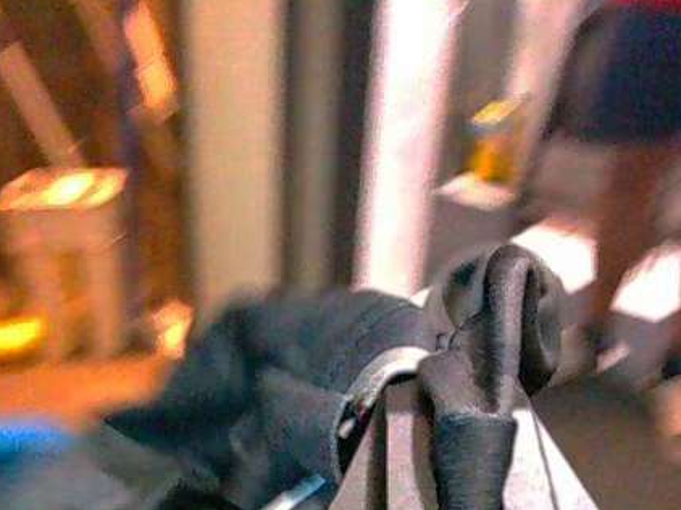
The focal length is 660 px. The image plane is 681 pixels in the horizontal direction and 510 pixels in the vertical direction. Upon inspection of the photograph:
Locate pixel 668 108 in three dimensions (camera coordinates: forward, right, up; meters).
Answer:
(1.000, 0.512, 0.227)

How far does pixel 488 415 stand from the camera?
79mm

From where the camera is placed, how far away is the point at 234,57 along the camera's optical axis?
3.177ft

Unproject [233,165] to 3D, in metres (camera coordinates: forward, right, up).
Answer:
(1.023, -0.165, 0.137)

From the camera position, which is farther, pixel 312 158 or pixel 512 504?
pixel 312 158

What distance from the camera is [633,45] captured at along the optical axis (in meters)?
1.00

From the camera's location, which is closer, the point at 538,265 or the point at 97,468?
the point at 538,265

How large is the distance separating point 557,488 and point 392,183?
1029 millimetres

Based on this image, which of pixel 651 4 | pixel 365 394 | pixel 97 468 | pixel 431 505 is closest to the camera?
pixel 431 505

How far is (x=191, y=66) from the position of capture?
104.7cm

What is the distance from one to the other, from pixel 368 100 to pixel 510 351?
925 millimetres

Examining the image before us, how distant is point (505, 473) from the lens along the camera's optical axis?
2.97 inches

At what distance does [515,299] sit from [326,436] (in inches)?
1.54

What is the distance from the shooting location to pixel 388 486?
74 mm

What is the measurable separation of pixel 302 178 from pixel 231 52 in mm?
207

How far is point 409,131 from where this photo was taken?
1.09 m

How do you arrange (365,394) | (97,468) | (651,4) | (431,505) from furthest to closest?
(651,4), (97,468), (365,394), (431,505)

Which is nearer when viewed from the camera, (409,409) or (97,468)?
(409,409)

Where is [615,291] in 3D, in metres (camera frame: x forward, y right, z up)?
(1.165, 0.504, -0.067)

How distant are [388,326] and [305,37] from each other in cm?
85.2

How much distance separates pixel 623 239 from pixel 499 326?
3.692 ft

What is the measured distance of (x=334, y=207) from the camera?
1.03 metres

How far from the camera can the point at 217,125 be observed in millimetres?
1031
